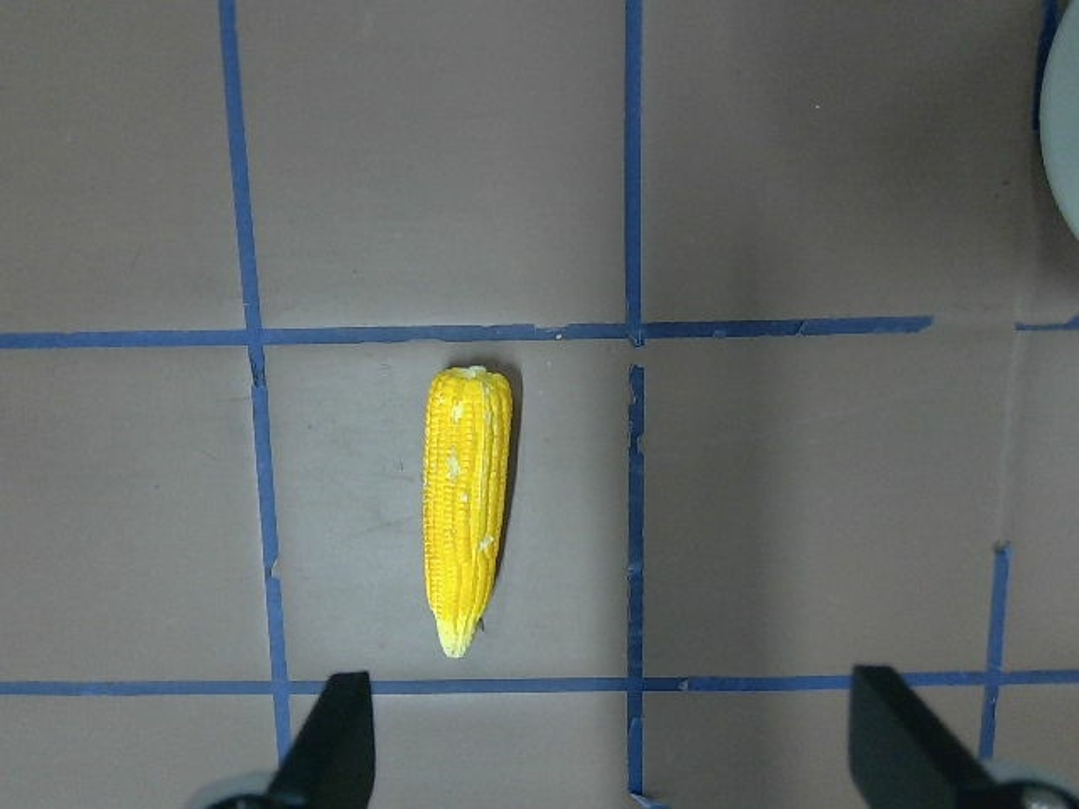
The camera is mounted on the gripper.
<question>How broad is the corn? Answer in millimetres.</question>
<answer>49 mm.</answer>
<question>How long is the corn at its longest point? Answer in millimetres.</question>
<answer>188 mm.</answer>
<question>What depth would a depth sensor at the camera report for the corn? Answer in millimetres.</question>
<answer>461 mm.</answer>
